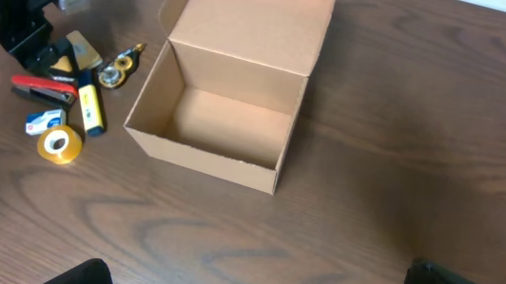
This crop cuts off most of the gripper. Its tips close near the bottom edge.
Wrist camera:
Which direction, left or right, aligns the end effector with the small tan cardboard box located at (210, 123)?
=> Left
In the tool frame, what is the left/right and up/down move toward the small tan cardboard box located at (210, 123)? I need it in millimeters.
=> Left by 68 mm, then down by 60 mm
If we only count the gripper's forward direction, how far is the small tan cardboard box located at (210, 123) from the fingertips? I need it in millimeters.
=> 387 mm
